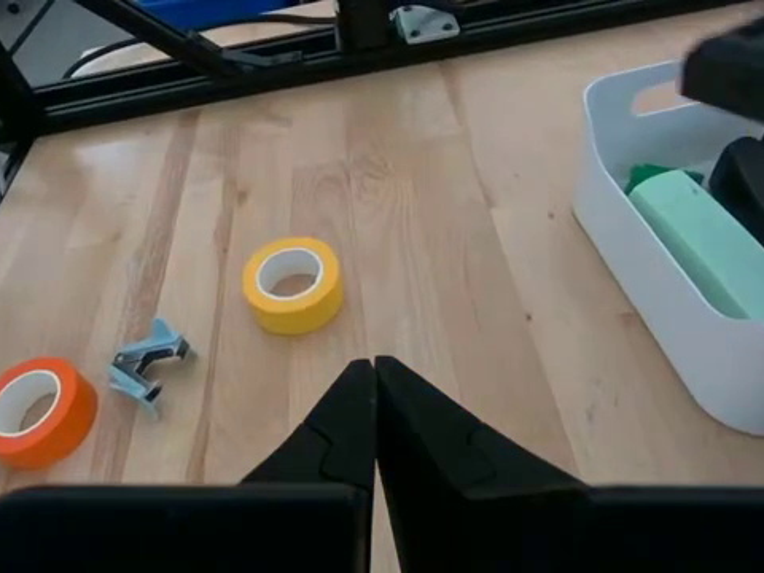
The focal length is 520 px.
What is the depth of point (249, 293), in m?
0.319
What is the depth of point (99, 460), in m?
0.290
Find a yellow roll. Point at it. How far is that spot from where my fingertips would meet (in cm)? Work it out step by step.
Where the fingertips would meet: at (369, 377), depth: about 10.9 cm
Yellow roll: at (298, 255), depth: about 33.5 cm
Forward = object depth - fingertip depth = 33.5 - 10.9 = 22.6 cm
Right of the fingertips: about -2.4 cm
Down from the fingertips: about -4.1 cm
Straight-line distance = sqrt(forward^2 + right^2 + down^2) = sqrt(22.6^2 + (-2.4)^2 + (-4.1)^2) = 23.1 cm
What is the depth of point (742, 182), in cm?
28.5
